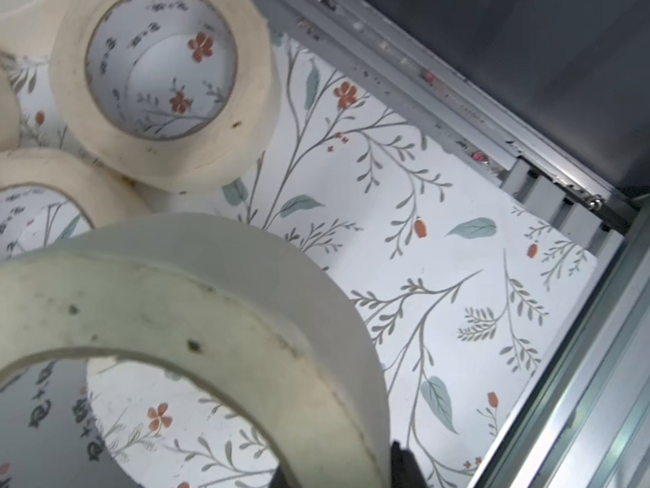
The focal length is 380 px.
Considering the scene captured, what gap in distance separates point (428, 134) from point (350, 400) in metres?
0.204

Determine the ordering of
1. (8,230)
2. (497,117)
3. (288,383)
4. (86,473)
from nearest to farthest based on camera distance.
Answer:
(288,383) → (86,473) → (8,230) → (497,117)

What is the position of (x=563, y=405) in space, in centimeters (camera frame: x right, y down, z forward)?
(14.9, 9.4, 22.3)

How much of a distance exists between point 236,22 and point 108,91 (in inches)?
3.37

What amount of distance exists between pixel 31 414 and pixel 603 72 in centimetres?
28.8

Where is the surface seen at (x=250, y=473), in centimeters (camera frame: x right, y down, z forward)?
(-4.3, 12.7, 22.6)

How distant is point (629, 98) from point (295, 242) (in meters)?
0.211

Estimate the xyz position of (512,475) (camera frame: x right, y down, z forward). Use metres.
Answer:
(0.115, 0.132, 0.220)

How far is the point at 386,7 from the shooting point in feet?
0.966

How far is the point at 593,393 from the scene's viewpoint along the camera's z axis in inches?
8.79

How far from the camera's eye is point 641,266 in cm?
23.1

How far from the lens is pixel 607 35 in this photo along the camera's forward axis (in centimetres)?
18.6

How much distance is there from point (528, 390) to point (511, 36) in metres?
0.206

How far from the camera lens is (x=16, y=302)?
7.6 centimetres

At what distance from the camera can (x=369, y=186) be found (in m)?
0.239

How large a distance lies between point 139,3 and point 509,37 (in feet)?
0.724

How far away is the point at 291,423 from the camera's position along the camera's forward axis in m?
0.071

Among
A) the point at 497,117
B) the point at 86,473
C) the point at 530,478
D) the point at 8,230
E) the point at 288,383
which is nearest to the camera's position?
the point at 288,383

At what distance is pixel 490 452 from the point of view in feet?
0.724

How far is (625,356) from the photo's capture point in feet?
0.738

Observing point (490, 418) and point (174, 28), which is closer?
point (490, 418)

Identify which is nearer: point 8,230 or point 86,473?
point 86,473

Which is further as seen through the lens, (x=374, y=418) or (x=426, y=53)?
(x=426, y=53)
